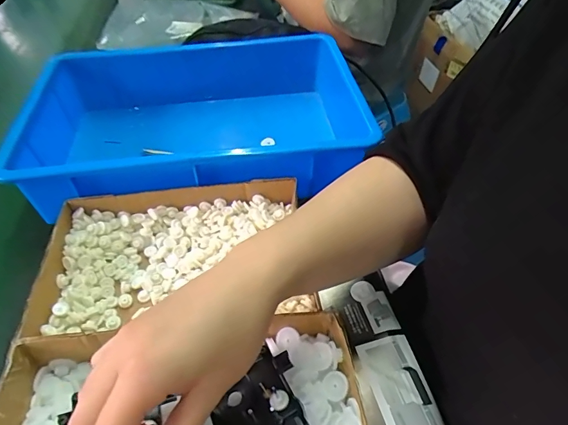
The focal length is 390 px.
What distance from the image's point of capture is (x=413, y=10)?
2.505 ft

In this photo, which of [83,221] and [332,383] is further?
[83,221]

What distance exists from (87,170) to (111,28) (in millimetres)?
429

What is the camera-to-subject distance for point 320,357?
31.0 cm

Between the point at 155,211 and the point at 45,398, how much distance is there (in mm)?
202

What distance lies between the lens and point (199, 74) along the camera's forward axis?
1.914 ft

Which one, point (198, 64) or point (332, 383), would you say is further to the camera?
point (198, 64)

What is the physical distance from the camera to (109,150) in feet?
1.77

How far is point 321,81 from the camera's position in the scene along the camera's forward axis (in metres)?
0.61

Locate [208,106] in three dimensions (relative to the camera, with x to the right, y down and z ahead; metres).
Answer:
(-0.120, -0.167, 0.621)

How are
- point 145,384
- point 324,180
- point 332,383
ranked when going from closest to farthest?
1. point 145,384
2. point 332,383
3. point 324,180

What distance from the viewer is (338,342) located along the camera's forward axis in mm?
316

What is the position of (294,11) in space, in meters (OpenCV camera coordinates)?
(0.021, -0.426, 0.845)

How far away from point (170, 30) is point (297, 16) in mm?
288

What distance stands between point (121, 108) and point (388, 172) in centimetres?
43.9

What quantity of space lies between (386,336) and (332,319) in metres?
0.07

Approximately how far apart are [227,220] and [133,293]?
122 millimetres

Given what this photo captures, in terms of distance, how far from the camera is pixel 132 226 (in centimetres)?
42.7

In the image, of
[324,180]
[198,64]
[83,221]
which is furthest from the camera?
[198,64]

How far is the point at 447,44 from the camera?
1333 mm

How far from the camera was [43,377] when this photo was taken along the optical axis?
1.031 feet

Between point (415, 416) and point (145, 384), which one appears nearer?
point (145, 384)

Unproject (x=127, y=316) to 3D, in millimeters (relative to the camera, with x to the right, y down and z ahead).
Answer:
(-153, 102, 375)
